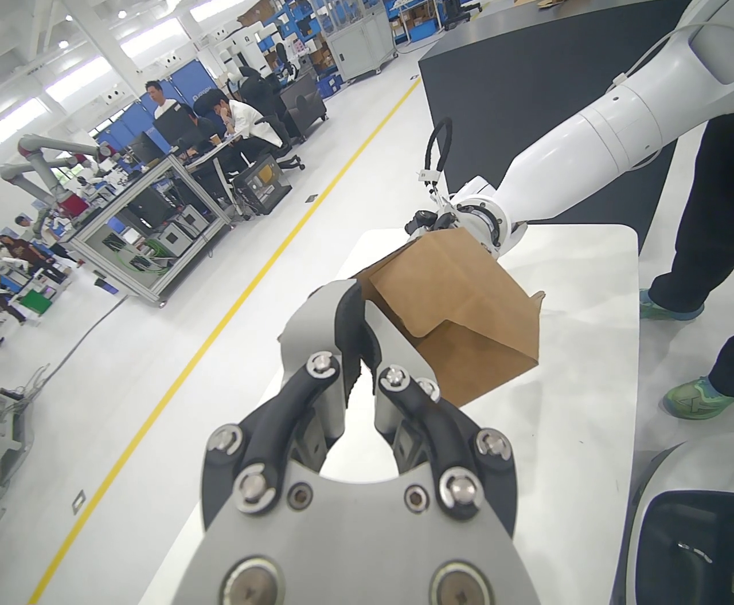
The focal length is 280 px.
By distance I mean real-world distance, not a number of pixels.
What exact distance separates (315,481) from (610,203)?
1.338 m

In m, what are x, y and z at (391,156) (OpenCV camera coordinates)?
(0.327, -1.421, 2.587)

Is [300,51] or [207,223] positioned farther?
[300,51]

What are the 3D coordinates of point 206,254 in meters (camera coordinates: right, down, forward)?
(-1.669, -0.566, 3.004)

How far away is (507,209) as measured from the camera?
0.327 metres

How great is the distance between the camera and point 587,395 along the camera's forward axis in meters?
0.349

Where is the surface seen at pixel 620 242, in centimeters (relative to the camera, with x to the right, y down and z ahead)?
(45.6, -10.8, 44.7)

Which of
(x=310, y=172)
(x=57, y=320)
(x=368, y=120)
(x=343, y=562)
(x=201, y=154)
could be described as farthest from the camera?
(x=57, y=320)

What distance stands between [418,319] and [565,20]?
3.347 ft

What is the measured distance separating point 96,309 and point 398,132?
4.464 meters

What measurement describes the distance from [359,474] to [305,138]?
478.1 cm

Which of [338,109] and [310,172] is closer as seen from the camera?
[310,172]

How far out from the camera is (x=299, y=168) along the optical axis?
345.7cm

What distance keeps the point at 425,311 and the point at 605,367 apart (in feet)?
1.256

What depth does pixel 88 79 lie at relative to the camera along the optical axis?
4623 mm

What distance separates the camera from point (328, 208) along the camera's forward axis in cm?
244.8

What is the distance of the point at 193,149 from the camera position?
2684 millimetres

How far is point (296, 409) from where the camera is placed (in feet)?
0.251

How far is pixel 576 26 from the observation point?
0.614 m

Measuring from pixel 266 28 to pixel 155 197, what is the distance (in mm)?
3031

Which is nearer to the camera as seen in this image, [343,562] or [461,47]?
[343,562]

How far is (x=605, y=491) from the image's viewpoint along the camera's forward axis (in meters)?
0.285

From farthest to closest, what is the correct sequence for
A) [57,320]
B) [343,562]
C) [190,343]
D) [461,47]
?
[57,320] > [190,343] > [461,47] > [343,562]
